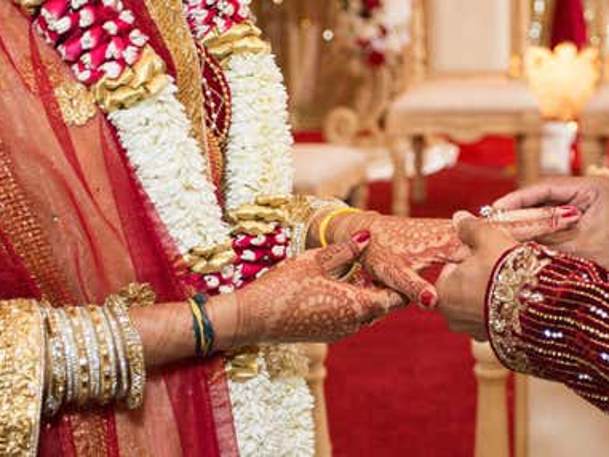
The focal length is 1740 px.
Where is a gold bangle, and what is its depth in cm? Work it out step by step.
Position in the image: (55, 363)
Endpoints: (55, 309), (56, 413)
Size in the image = √((56 − 55)² + (413 − 309)²) = 104 px
True size ≈ 8.6 cm
Distance from the camera = focal length × true size ÷ size in the image = 1740 × 8.6 ÷ 104 = 143.9 cm
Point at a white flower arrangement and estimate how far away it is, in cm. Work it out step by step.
Position in the image: (171, 170)
Endpoints: (141, 101), (205, 246)
Size in the image = √((205 − 141)² + (246 − 101)²) = 158 px
True size ≈ 14.1 cm
Distance from the camera = focal length × true size ÷ size in the image = 1740 × 14.1 ÷ 158 = 155.3 cm
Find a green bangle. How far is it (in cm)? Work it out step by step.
Position in the image: (202, 326)
Endpoints: (197, 294), (205, 357)
Size in the image = √((205 − 197)² + (357 − 294)²) = 64 px
True size ≈ 5.5 cm
Distance from the camera = focal length × true size ÷ size in the image = 1740 × 5.5 ÷ 64 = 149.5 cm
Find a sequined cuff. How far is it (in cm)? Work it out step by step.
Position in the image: (512, 302)
Endpoints: (504, 363), (520, 245)
Size in the image = √((520 − 504)² + (363 − 245)²) = 119 px
True size ≈ 10.0 cm
Distance from the camera = focal length × true size ÷ size in the image = 1740 × 10.0 ÷ 119 = 146.2 cm
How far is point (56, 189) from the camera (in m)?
1.481
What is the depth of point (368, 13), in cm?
535.4
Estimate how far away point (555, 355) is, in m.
1.422
